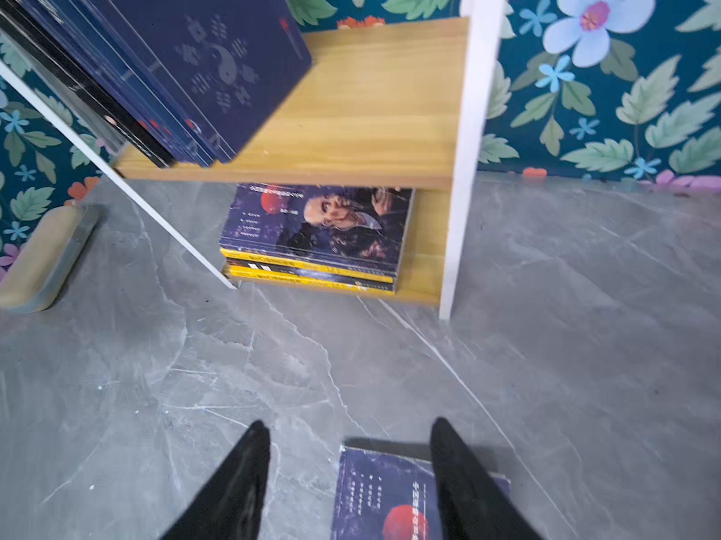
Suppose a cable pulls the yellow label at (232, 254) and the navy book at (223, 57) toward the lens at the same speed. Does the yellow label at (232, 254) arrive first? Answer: no
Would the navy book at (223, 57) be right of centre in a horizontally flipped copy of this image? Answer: yes
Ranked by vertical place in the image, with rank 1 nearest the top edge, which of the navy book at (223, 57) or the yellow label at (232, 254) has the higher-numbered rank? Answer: the yellow label
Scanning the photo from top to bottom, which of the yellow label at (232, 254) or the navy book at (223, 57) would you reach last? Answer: the yellow label
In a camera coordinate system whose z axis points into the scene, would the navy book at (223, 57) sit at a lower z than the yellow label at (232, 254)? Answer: yes
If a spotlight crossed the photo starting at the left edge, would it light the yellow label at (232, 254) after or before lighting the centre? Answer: before
